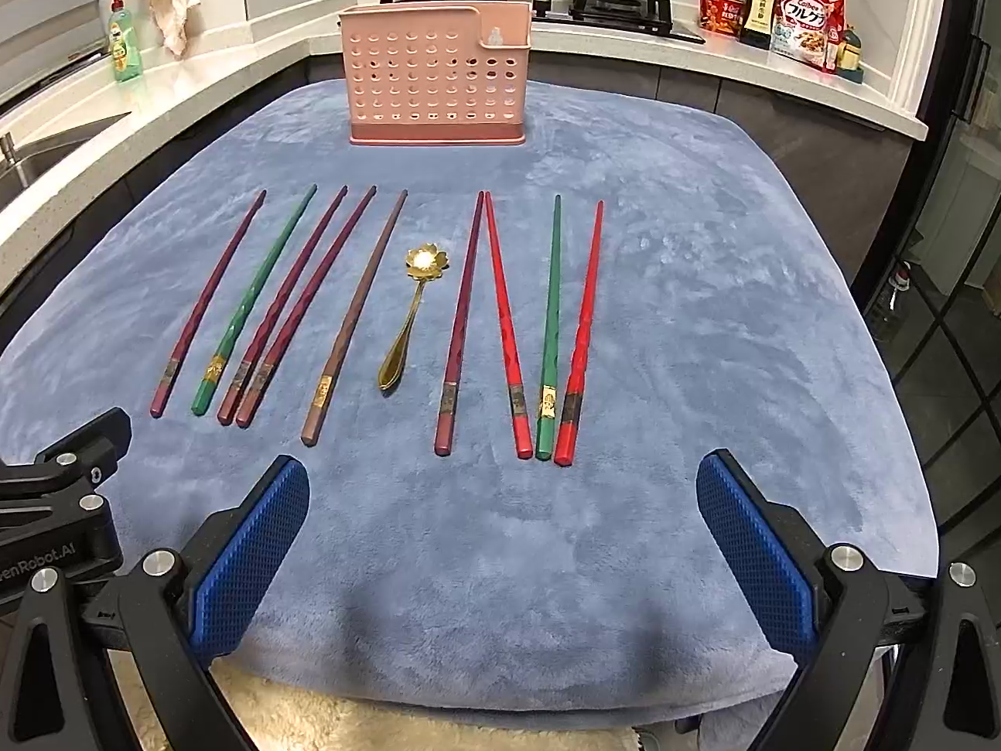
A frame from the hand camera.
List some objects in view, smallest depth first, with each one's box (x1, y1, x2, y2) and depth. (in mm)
1. brown wooden chopstick: [301, 189, 408, 447], 215 mm
2. red chopstick: [553, 201, 604, 466], 216 mm
3. red chopstick: [484, 191, 534, 459], 218 mm
4. red chopstick: [217, 186, 348, 426], 220 mm
5. red chopstick: [434, 192, 484, 456], 225 mm
6. red chopstick: [235, 186, 377, 428], 225 mm
7. green chopstick: [191, 184, 317, 416], 227 mm
8. green chopstick: [535, 195, 561, 460], 228 mm
9. gold spoon: [378, 244, 449, 394], 302 mm
10. pink plastic basket: [340, 1, 531, 145], 410 mm

